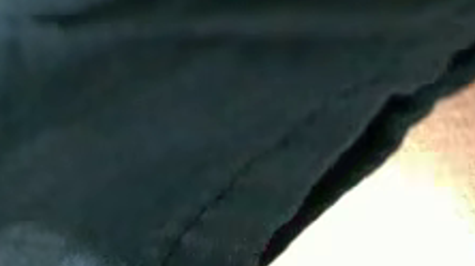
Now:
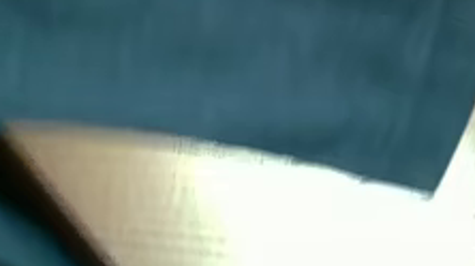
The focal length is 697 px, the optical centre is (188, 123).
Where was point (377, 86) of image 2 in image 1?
out of view
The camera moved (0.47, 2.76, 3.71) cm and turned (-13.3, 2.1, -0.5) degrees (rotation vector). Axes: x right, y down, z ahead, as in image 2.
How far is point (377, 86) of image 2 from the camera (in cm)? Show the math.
In image 1: out of view, so can't triangulate
Depth by eye ≈ 17.2 cm
